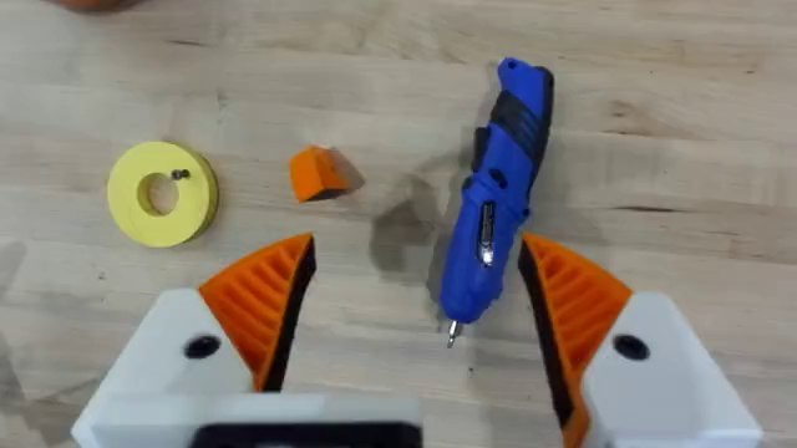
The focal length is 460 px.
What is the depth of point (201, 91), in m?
0.391
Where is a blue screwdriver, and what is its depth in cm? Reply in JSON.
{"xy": [511, 144], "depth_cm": 34.2}
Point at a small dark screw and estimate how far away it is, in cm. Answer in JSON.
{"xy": [181, 173], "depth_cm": 37.3}
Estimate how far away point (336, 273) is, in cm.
39.7
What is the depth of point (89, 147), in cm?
40.1
